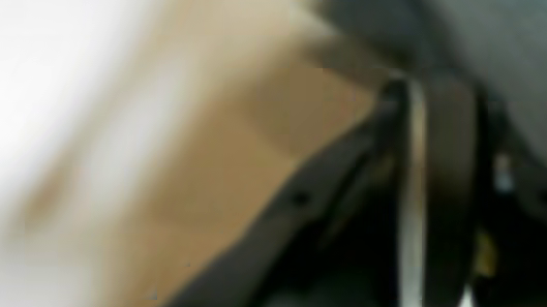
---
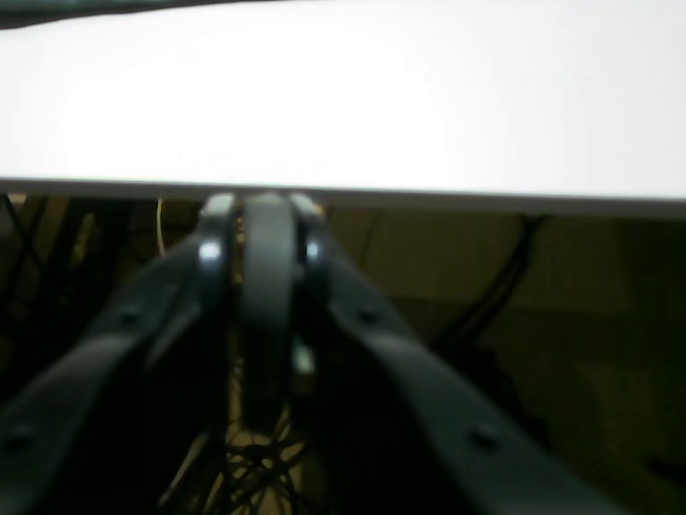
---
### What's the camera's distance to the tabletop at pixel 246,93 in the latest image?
Roughly 159 millimeters.

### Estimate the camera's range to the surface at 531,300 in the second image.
I'd estimate 1010 millimeters.

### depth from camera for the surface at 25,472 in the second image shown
Close to 55 millimeters.

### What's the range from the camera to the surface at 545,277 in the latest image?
The depth is 1032 millimeters.

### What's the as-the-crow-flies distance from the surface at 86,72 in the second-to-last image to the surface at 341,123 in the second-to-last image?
Roughly 69 millimeters in a straight line.

